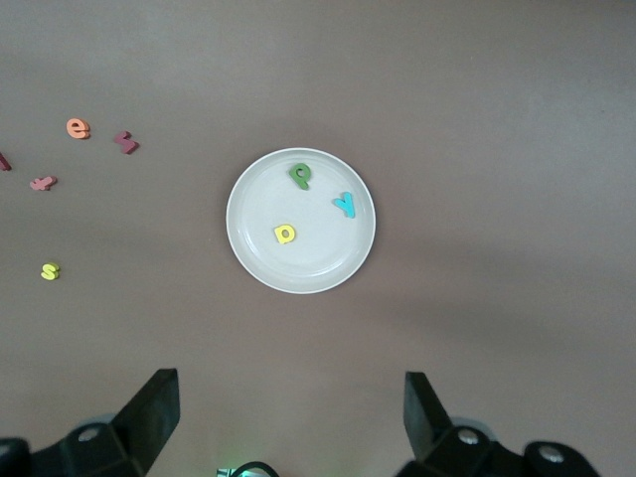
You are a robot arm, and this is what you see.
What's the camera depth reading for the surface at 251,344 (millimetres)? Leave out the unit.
592
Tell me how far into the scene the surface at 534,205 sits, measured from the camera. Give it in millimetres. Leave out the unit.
517
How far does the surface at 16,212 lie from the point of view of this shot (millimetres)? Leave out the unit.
553
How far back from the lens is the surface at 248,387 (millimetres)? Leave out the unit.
613
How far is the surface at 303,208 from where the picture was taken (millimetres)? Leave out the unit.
528
